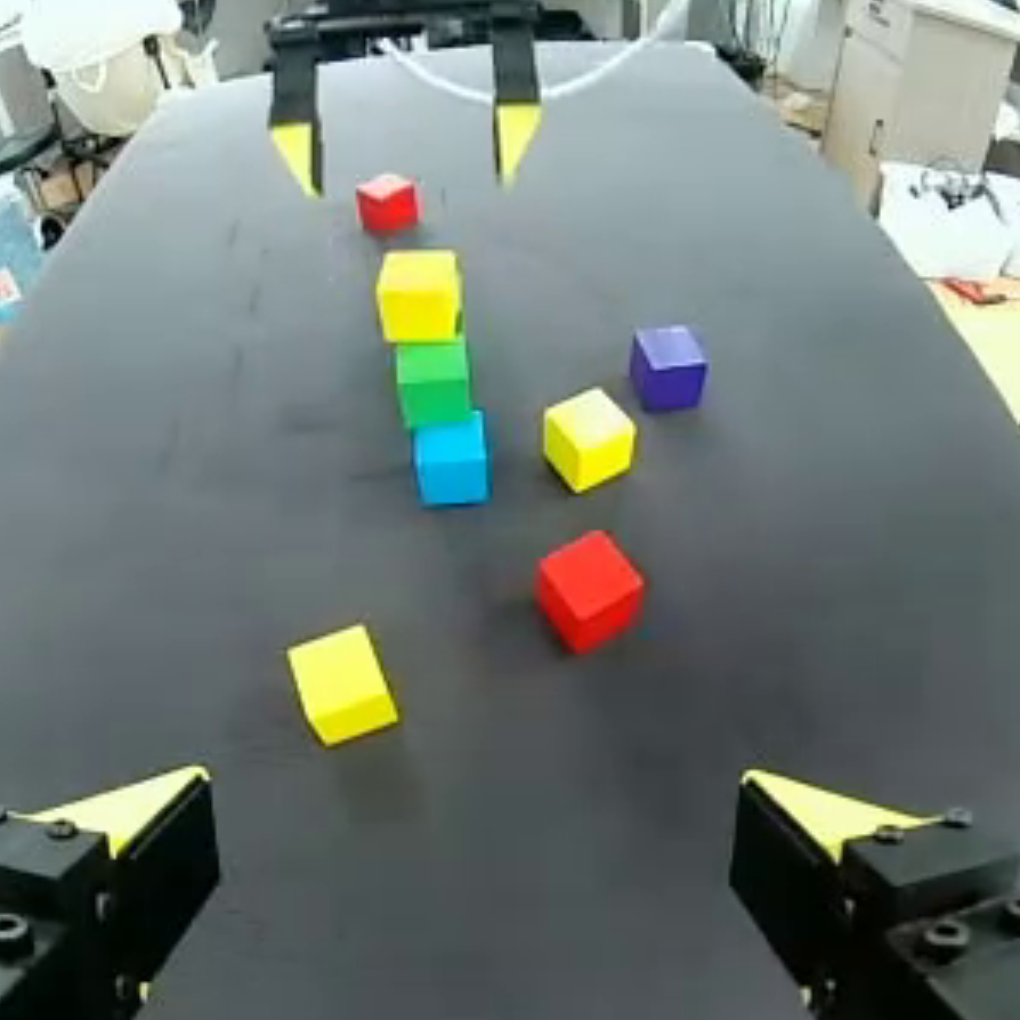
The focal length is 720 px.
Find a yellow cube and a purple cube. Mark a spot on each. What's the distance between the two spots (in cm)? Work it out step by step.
Yellow cube: pixel (343, 689), depth: about 24.9 cm
Purple cube: pixel (662, 364), depth: about 33.9 cm
Gap in the image plane: about 19.5 cm
Depth gap = 33.9 - 24.9 = 9.0 cm
Distance = sqrt(gap in the image plane^2 + depth gap^2) = sqrt(19.5^2 + 9.0^2) = 21.5 cm
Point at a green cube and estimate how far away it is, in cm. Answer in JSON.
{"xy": [426, 367], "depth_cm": 30.4}
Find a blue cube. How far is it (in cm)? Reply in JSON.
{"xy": [450, 450], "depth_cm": 31.2}
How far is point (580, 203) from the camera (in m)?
0.49
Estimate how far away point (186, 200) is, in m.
0.55
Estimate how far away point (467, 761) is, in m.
0.26
